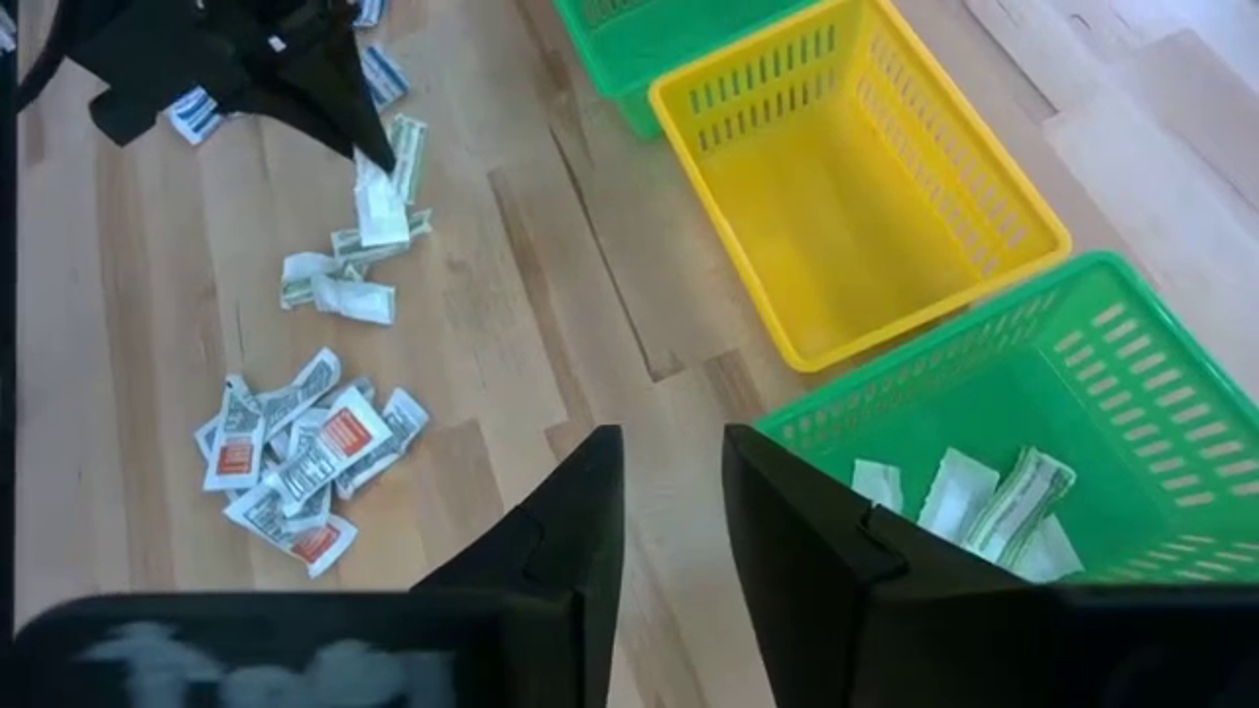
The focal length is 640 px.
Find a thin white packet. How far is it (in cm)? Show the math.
Location: (233, 471)
Opposite edges: (229, 489), (250, 395)
Size in pixels = √((250 - 229)² + (489 - 395)²) = 96 px
Real size ≈ 4.9 cm
Depth = focal length × real size / size in pixels = 640 × 4.9 / 96 = 32.7 cm
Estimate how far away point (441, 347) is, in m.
0.336
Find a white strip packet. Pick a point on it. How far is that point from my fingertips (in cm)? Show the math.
Where the fingertips would meet: at (688, 459), depth ≈ 10.9 cm
White strip packet: at (357, 433), depth ≈ 31.8 cm
Forward = object depth - fingertip depth = 31.8 - 10.9 = 20.9 cm
Right of the fingertips ≈ -14.5 cm
Down from the fingertips ≈ 2.3 cm
Distance = √(forward² + right² + down²) = √(20.9² + (-14.5)² + 2.3²) = 25.5 cm
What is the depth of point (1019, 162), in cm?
30.5
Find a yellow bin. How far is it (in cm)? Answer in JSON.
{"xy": [886, 219], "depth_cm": 30.6}
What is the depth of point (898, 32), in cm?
27.4
